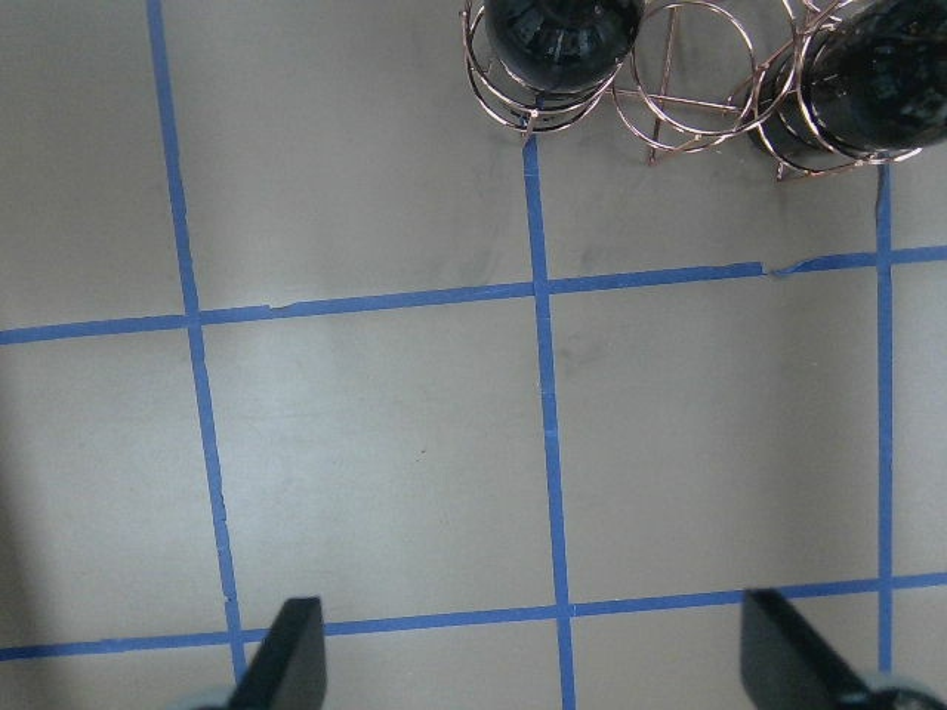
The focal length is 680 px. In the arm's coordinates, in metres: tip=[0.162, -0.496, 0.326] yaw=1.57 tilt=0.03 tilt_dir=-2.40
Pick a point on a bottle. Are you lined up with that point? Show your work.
Bottle: at (560, 45)
Where the gripper would land: (503, 403)
Offset right in the picture ≈ 0.023 m
Offset up in the picture ≈ 0.181 m
Picture right, in the arm's axes = (cos(yaw), sin(yaw)) = (cos(1.57), sin(1.57)) = (0.001, 1.000)
Picture up, in the arm's axes = (-sin(yaw), cos(yaw)) = (-1.000, 0.001)
Move = offset right × picture right + offset up × picture up = 0.023 × (0.001, 1.000) + 0.181 × (-1.000, 0.001) = (-0.181, 0.023) m
New position = tip + move = (0.162, -0.496) + (-0.181, 0.023) = (-0.019, -0.473) m
Length of the move = √((-0.181)² + 0.023²) = 0.182 m
Lined up (within 0.02 m)? 0.182 ≥ 0.02, so no
